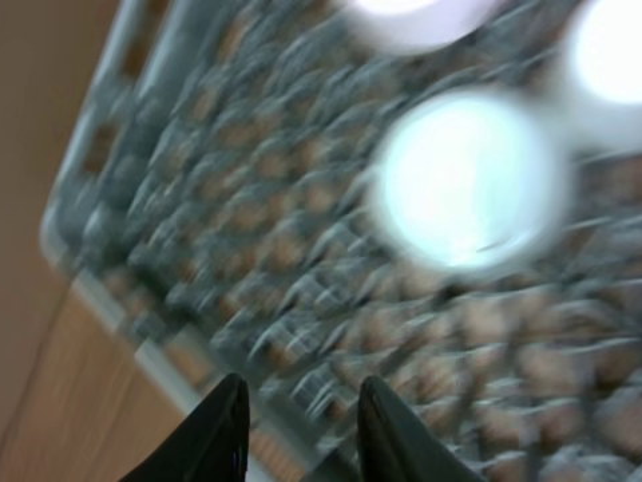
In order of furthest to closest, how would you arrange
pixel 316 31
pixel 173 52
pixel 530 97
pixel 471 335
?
pixel 173 52, pixel 316 31, pixel 471 335, pixel 530 97

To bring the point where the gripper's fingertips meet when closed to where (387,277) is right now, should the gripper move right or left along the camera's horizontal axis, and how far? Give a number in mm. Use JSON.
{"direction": "right", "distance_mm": 56}

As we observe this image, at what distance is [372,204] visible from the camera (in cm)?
34.4

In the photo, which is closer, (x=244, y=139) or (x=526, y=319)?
(x=526, y=319)

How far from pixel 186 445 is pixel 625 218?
29.4 centimetres

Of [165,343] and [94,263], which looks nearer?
[165,343]

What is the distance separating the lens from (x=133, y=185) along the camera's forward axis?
444 mm

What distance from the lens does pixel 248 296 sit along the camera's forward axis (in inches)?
15.82

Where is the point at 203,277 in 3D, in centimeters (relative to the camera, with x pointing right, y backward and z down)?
(-11.6, -42.2, 3.6)

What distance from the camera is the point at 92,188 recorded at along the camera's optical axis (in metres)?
0.41

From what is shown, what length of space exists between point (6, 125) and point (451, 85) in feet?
1.25

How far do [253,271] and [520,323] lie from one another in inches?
8.80

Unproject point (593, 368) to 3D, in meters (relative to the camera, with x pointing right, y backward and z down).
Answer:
(0.174, -0.284, 0.082)

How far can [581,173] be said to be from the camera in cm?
27.8

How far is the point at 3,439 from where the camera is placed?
0.63 metres

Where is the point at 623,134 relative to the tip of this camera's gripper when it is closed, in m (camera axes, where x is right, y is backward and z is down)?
(0.160, -0.134, -0.089)

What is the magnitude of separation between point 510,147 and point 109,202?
14.60 inches

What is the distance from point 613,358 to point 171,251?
0.38m

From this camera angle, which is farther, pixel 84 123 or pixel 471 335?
pixel 84 123

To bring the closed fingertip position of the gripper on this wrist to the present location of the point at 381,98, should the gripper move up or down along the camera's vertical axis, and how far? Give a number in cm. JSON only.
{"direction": "up", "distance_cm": 14.3}

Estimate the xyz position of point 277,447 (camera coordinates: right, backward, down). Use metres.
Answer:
(-0.034, -0.328, 0.157)

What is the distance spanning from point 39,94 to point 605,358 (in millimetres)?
494

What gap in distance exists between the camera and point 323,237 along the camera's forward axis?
1.197 feet

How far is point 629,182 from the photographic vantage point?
0.27 meters

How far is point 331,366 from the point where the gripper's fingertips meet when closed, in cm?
28.3

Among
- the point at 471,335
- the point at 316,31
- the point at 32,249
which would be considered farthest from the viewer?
the point at 32,249

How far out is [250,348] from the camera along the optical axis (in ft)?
1.31
